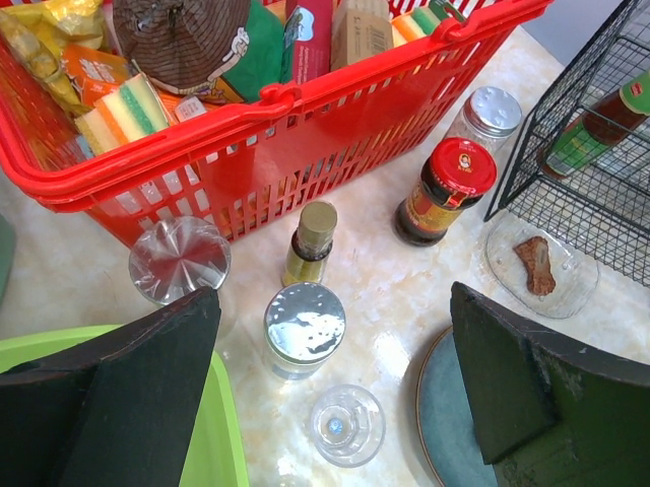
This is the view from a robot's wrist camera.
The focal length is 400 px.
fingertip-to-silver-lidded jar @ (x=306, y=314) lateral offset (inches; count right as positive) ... -0.7
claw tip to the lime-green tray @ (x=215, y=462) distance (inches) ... 11.1
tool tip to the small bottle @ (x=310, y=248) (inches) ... 7.2
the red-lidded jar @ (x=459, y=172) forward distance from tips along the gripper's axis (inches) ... 8.3
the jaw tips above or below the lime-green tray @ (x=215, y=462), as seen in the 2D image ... above
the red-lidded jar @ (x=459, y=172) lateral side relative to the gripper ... right
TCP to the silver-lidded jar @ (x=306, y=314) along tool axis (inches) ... 2.4
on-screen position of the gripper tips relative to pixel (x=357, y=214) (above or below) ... below
